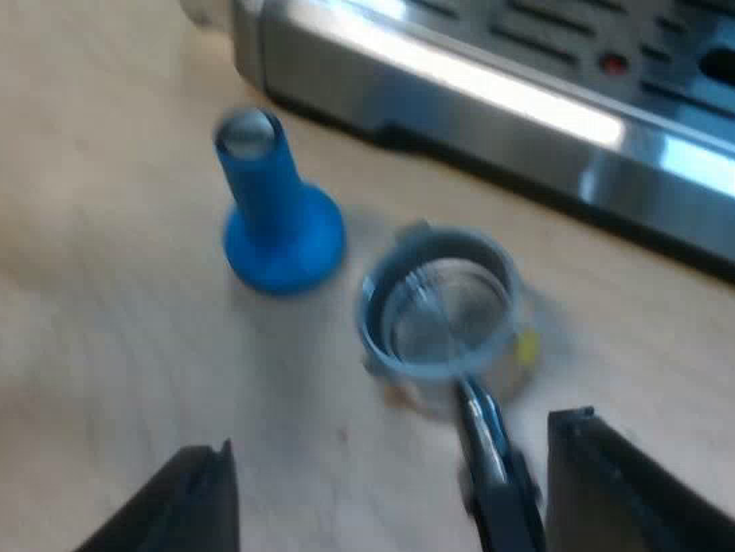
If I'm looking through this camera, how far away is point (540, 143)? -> 30.9 cm
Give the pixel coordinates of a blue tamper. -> (276, 210)
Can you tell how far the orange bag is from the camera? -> no orange bag visible
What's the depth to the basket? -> 30.6 cm
